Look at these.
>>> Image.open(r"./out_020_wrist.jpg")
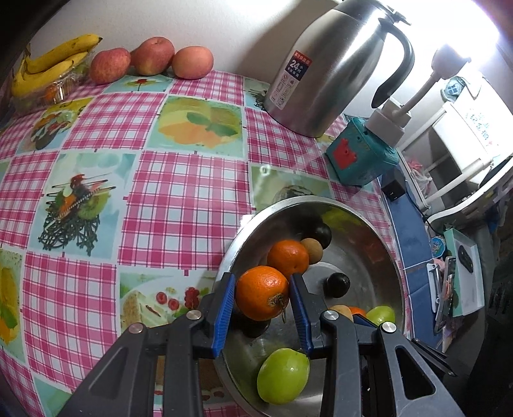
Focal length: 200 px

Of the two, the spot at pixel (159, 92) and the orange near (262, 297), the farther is the spot at pixel (159, 92).
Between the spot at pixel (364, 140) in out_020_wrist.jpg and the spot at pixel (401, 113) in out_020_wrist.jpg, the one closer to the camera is the spot at pixel (401, 113) in out_020_wrist.jpg.
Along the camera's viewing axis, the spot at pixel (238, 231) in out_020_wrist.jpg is 18 centimeters out.
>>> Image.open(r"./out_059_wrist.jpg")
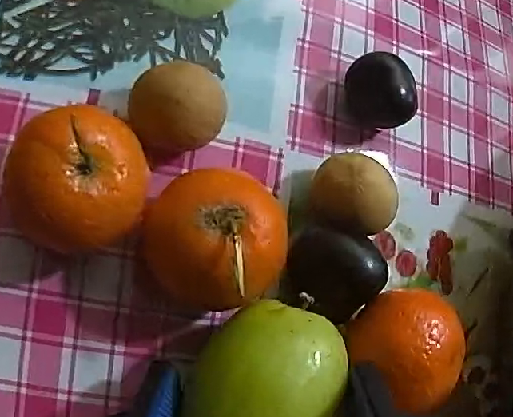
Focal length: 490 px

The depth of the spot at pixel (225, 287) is 11 centimeters.
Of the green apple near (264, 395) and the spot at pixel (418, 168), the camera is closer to the green apple near (264, 395).
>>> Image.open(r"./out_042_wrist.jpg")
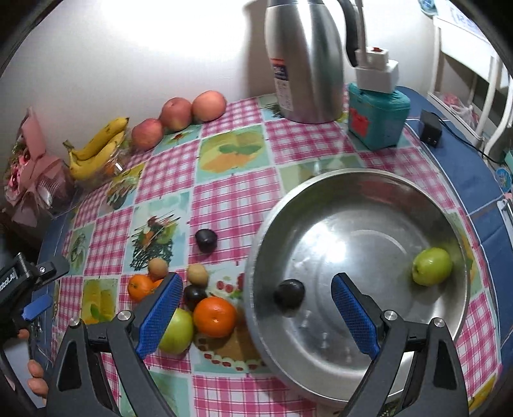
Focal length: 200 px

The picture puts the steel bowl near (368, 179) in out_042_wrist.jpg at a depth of 19 centimeters.
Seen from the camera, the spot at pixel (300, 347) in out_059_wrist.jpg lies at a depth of 11 centimeters.
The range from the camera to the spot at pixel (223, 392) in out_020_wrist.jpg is 12 centimeters.
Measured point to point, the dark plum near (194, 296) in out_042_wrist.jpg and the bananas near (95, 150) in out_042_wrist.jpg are 46 centimeters apart.
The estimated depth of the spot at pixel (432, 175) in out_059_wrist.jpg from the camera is 18 centimeters.
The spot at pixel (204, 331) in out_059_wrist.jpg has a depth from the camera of 14 centimeters.
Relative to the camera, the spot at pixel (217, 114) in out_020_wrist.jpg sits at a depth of 24 centimeters.
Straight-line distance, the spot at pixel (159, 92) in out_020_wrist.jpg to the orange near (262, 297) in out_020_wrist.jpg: 31 centimeters.
